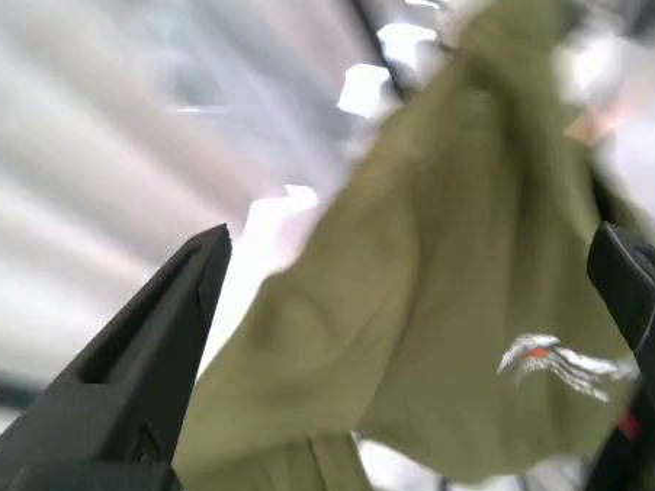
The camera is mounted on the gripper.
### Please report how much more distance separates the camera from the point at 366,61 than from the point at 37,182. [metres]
Approximately 0.60 meters

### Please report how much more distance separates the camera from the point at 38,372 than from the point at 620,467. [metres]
Approximately 0.63 meters

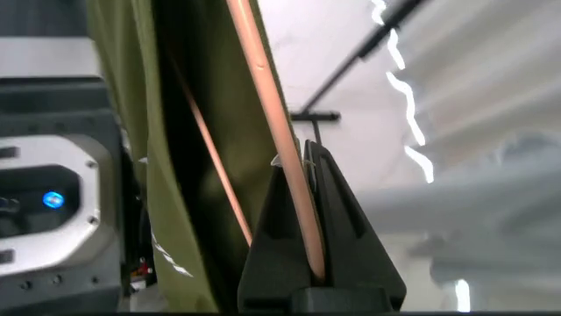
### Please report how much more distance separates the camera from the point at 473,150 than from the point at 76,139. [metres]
Approximately 0.82 meters

